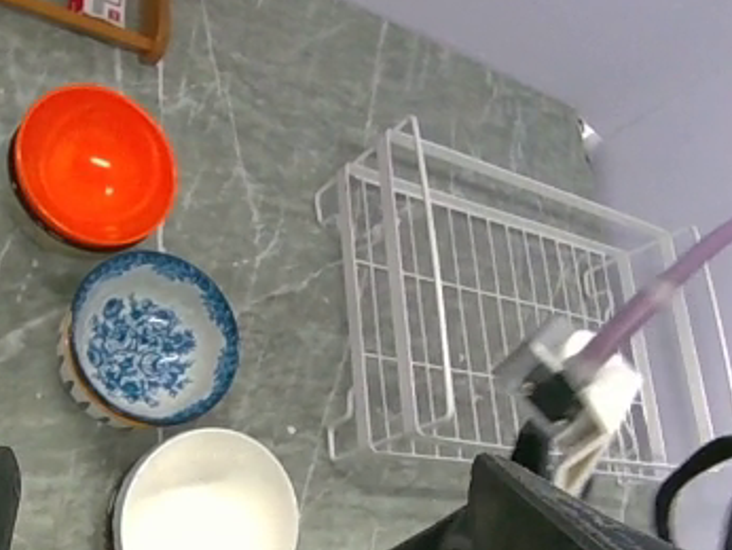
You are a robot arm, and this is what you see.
- Which way — right or left — should the gripper move to back off from the plain white bowl at pixel <204, 508>?
= right
- Which sideways direction, as seen in the image, moves the gripper away from the blue-and-white bowl at pixel <149, 350>?
= right
- Is the blue-and-white bowl at pixel <149, 350> located up or down from the plain white bowl at pixel <204, 508>, as seen in the picture?
= up
- Would the fingertips undershoot the plain white bowl at pixel <204, 508> if the gripper advanced 30cm?
= No.
